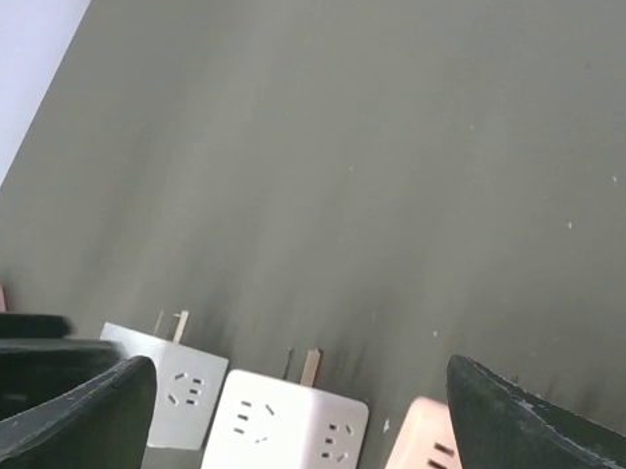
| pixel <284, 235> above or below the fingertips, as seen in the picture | Above. |
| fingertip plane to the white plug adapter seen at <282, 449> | 14mm. |
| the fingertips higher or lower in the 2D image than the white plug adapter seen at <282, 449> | Higher. |
